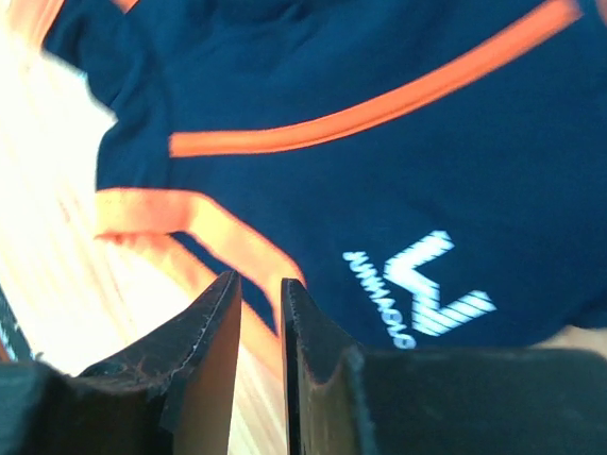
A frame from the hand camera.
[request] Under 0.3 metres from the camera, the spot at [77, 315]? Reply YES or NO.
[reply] YES.
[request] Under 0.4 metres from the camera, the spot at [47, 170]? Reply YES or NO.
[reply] YES.
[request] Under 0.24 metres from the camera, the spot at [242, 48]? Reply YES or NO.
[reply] YES.
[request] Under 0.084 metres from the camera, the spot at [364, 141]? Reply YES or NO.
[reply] NO.
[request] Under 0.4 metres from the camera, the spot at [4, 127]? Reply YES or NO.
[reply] YES.
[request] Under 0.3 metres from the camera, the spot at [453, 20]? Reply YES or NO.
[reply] YES.
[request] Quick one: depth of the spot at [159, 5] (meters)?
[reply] About 0.184 metres.
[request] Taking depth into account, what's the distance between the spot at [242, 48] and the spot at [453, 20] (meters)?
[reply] About 0.080 metres.
